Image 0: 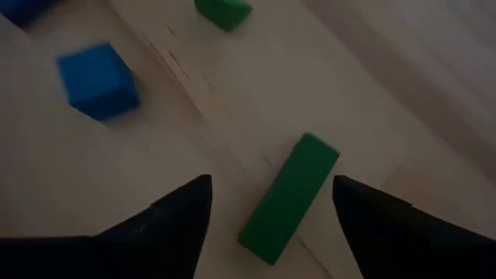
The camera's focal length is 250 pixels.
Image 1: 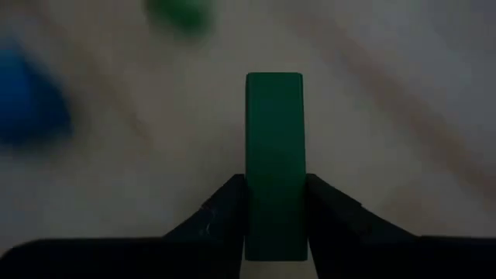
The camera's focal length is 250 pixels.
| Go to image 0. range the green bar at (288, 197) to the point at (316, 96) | 7.1 cm |
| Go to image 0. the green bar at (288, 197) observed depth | 14.4 cm |
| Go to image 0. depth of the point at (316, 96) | 17.1 cm |
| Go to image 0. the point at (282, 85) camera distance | 17.2 cm |
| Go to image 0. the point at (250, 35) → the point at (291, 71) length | 4.0 cm |
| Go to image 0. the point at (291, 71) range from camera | 17.5 cm |
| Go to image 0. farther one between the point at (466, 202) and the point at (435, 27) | The point at (435, 27) |
